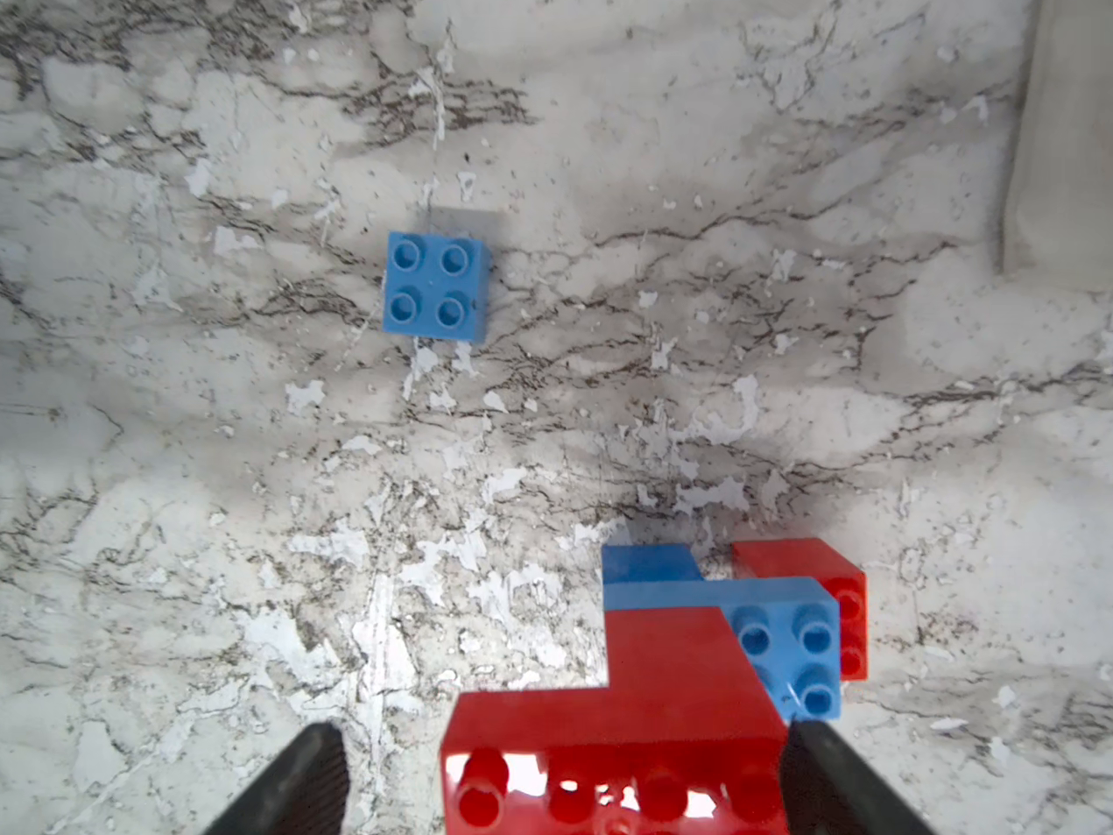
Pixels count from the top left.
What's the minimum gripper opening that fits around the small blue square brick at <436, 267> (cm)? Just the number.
3.4
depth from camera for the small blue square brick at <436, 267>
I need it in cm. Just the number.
19.8
